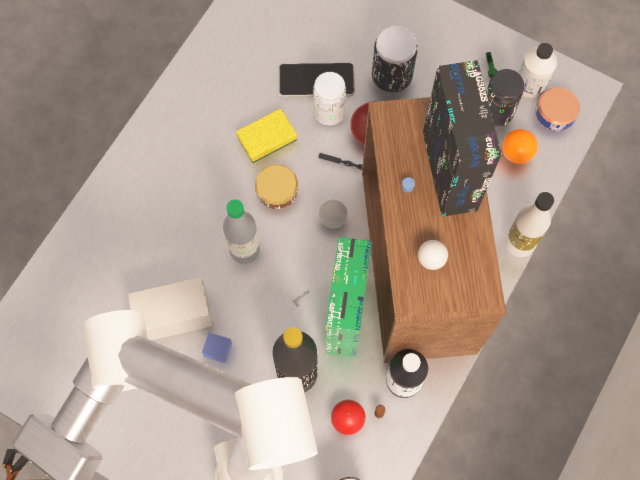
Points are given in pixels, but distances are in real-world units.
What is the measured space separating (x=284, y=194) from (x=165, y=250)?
0.846ft

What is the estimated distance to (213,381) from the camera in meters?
1.316

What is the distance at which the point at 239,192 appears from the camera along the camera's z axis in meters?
1.955

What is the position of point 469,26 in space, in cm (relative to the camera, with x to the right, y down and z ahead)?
(31.8, -45.4, 207.8)

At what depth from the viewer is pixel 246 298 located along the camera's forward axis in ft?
6.180

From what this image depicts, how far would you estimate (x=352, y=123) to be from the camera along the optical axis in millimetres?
1977

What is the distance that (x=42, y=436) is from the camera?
1.423 m

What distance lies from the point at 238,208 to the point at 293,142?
0.339 m

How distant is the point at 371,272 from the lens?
1900 mm

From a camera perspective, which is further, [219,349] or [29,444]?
[219,349]

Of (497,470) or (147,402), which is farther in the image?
(497,470)

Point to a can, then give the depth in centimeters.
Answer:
(276, 186), 192.2 centimeters

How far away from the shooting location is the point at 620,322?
2708mm

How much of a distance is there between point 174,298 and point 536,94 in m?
0.848

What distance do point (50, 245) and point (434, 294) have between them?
31.49 inches

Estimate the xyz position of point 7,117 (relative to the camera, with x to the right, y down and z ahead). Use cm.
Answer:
(-93.2, -36.6, 291.7)

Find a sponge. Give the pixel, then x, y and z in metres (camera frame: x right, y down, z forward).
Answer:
(266, 135), at (-0.107, -0.210, 1.964)

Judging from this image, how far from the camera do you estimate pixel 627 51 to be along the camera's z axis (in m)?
2.985

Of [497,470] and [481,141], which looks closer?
[481,141]
